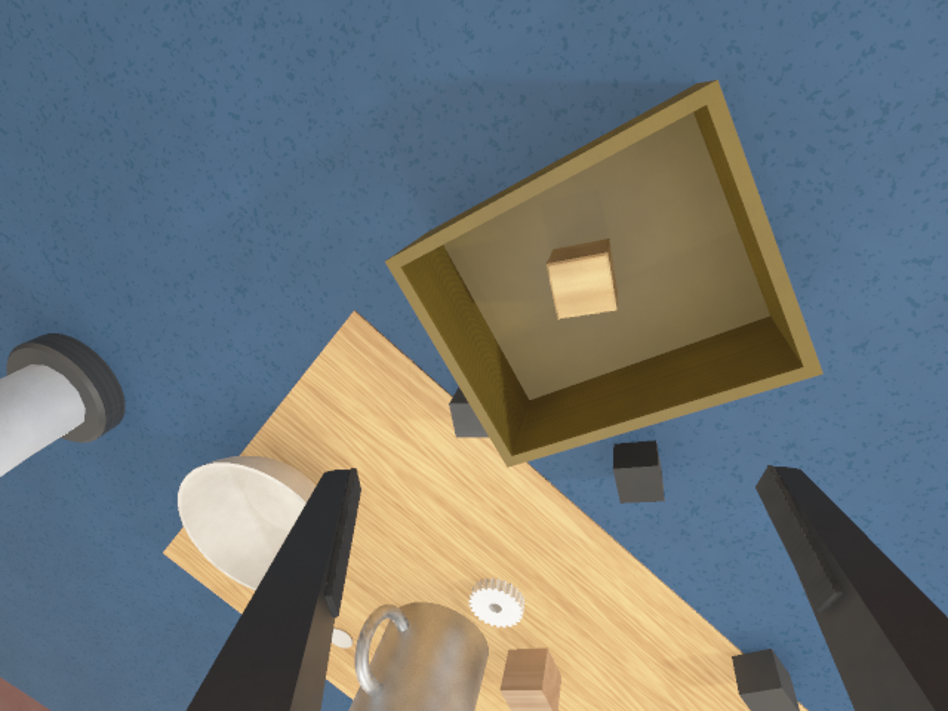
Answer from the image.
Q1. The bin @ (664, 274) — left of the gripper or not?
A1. nope

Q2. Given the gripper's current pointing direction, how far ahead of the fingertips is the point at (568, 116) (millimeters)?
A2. About 184mm.

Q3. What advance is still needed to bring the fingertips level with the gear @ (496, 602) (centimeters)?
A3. About 9.7cm.

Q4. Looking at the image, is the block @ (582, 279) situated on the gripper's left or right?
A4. Right!

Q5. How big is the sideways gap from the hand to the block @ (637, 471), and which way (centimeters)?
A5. 7.2cm to the right, approximately.

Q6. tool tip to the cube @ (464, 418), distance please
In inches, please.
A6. I'd put it at 7.1in.

